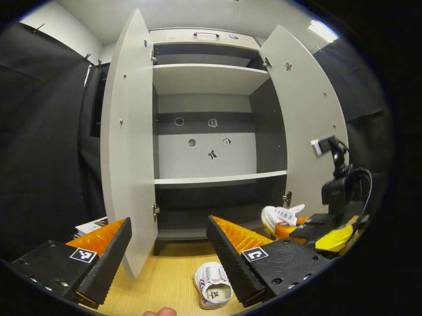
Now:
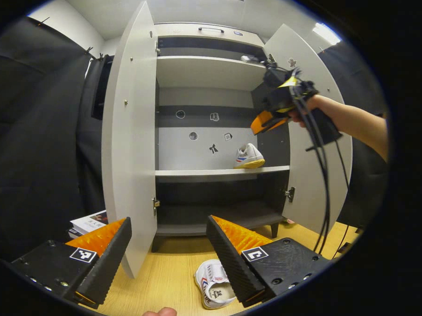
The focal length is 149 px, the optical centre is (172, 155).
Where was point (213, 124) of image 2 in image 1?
[211, 130]
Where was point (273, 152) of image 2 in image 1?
[271, 157]
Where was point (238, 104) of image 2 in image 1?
[236, 108]
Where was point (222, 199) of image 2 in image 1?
[222, 204]
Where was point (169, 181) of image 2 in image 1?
[169, 187]
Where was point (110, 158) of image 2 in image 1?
[108, 175]
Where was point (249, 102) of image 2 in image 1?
[247, 107]
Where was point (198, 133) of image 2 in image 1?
[196, 139]
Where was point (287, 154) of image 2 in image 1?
[284, 159]
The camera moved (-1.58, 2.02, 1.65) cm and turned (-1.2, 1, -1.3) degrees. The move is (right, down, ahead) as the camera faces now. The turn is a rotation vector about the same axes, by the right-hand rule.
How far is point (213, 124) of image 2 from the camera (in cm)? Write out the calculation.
Match in image 1: (211, 130)
Lens distortion: too large to triangulate
Depth by eye ≈ 69.0 cm
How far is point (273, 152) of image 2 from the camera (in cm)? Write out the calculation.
Match in image 1: (271, 157)
Lens distortion: too large to triangulate
Depth by eye ≈ 53.2 cm
